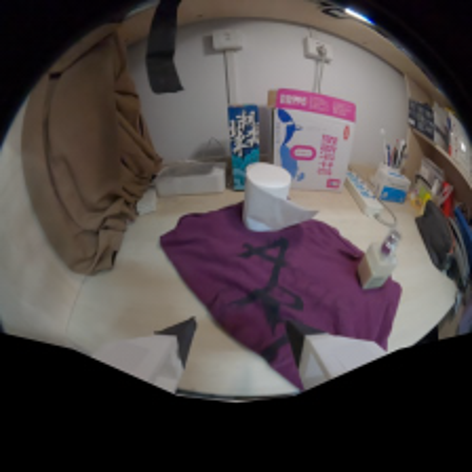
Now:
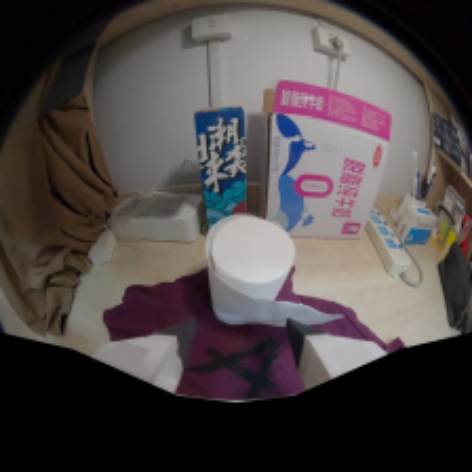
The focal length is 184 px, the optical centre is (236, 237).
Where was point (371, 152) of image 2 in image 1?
[342, 130]
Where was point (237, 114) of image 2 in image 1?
[254, 109]
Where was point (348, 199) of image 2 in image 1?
[328, 161]
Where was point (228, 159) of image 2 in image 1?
[248, 135]
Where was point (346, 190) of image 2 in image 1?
[326, 155]
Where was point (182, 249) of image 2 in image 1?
[214, 198]
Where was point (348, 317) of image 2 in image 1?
[334, 232]
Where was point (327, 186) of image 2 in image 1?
[312, 152]
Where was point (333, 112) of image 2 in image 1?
[313, 106]
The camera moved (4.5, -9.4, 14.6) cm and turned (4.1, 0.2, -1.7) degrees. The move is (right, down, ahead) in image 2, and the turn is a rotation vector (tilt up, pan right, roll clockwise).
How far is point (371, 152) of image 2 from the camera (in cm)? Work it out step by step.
In image 1: (342, 130)
Lens distortion: too large to triangulate
Estimated depth ≈ 21.6 cm
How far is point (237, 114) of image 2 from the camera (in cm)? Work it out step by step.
In image 1: (254, 109)
Lens distortion: too large to triangulate
Estimated depth ≈ 20.7 cm
